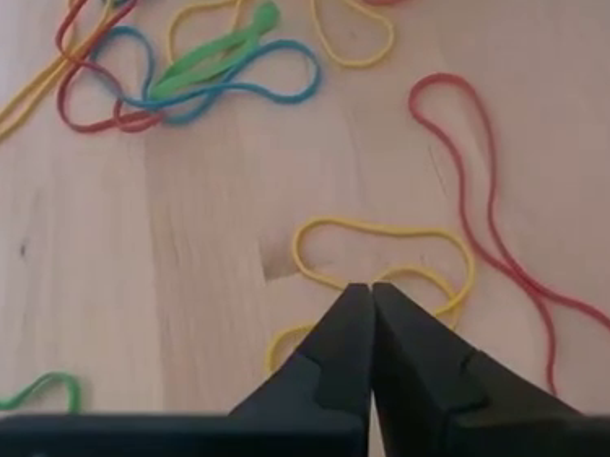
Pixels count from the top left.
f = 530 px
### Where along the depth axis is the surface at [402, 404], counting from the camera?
That's 8 centimeters.

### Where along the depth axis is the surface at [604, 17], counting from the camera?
That's 21 centimeters.

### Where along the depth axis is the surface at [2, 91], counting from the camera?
That's 28 centimeters.

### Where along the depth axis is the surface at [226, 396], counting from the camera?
That's 19 centimeters.

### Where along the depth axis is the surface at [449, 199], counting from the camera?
That's 20 centimeters.

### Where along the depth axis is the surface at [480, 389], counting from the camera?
That's 6 centimeters.

